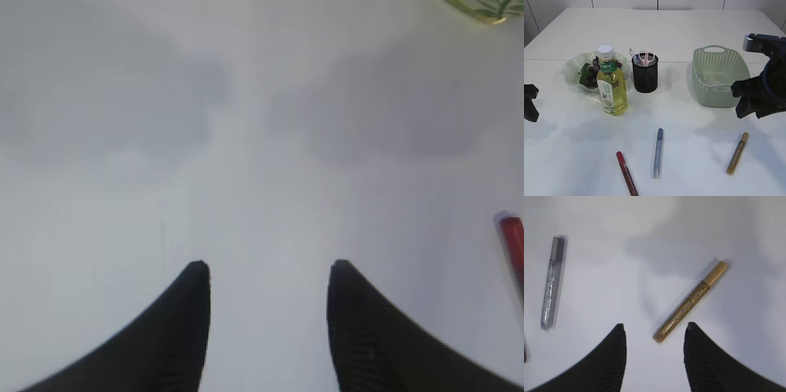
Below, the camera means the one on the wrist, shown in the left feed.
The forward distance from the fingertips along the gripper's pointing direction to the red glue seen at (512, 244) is 12.6cm.
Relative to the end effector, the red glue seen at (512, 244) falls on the right.
